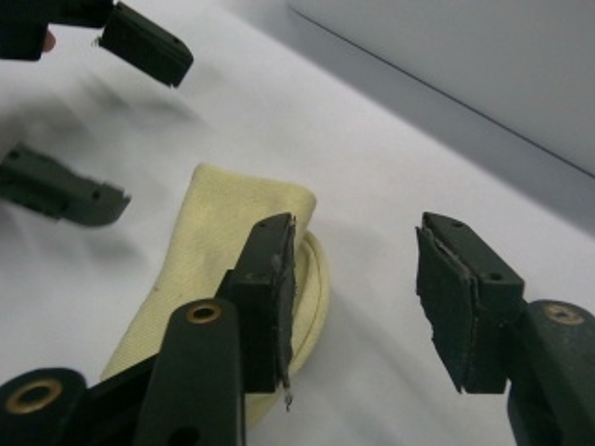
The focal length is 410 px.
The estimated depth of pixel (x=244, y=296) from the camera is 2.8 in.
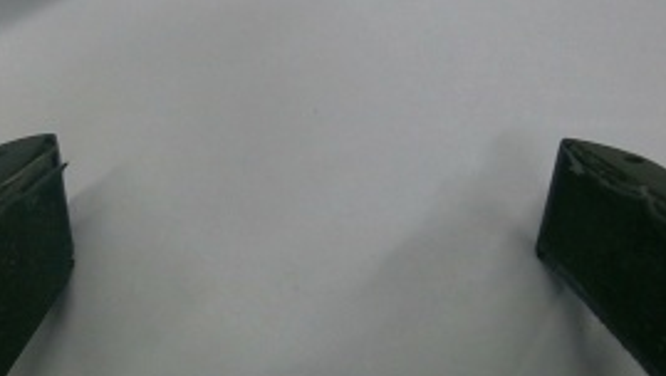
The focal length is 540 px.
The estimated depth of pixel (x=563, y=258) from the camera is 3.6 in.
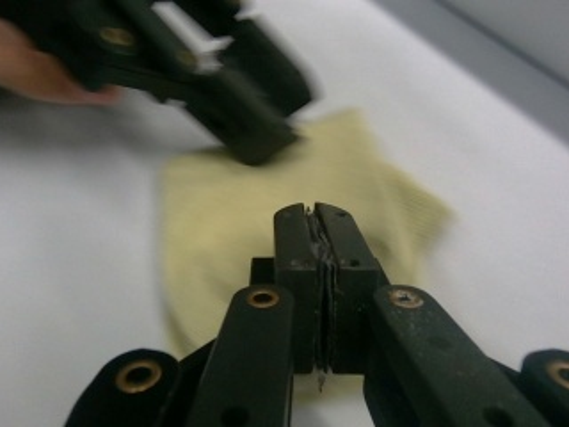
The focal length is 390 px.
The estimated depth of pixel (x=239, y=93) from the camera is 5.1 in.
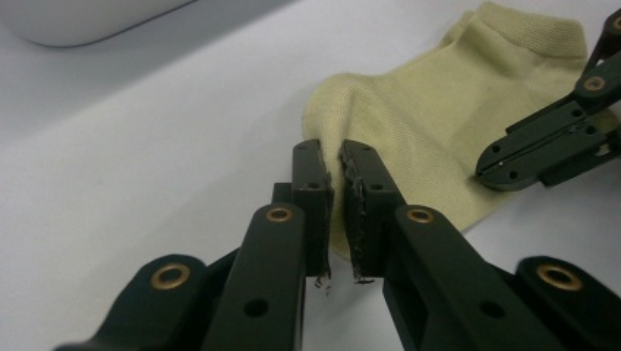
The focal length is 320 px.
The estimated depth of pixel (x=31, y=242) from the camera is 4.4 in.
